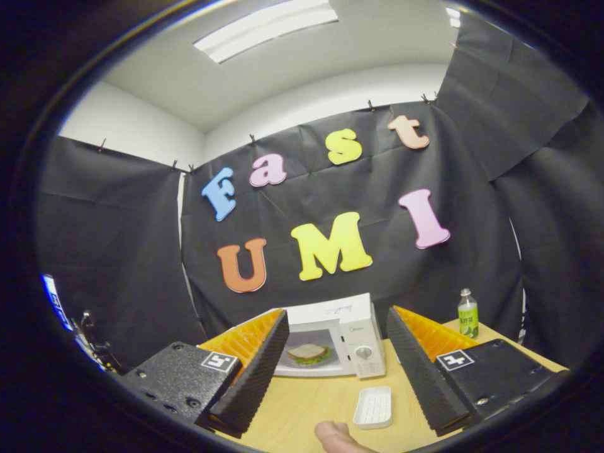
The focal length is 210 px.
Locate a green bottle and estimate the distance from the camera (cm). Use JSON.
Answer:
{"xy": [467, 314], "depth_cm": 35.9}

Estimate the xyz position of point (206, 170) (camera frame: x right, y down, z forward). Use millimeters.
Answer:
(-699, -453, 1289)

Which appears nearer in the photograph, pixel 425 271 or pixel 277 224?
pixel 425 271

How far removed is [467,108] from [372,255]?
3.397ft

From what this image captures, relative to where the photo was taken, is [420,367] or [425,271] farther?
[425,271]

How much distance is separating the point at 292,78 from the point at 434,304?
2.688 m

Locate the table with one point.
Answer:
[316, 402]

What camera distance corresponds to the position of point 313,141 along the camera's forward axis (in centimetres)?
107.7

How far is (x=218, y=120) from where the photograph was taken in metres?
2.161

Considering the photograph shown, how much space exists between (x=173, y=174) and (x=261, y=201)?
0.822 m

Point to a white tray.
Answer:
[373, 408]

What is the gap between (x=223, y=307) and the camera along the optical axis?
3.277 feet

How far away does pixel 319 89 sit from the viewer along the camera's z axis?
1.698m

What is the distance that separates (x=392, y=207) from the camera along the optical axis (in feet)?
2.808

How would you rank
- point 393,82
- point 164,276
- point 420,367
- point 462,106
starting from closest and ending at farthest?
point 420,367, point 462,106, point 164,276, point 393,82

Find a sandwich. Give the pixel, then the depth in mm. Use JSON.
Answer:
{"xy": [307, 352], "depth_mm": 590}

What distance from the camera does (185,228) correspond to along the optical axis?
120.6cm

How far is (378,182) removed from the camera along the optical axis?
912 millimetres

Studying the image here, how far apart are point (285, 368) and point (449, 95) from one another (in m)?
1.683

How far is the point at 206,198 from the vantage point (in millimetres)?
1220

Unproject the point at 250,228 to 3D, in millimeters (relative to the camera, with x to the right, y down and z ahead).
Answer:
(-284, 13, 1075)

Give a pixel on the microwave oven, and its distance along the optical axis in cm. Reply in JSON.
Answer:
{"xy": [335, 334], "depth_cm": 46.7}
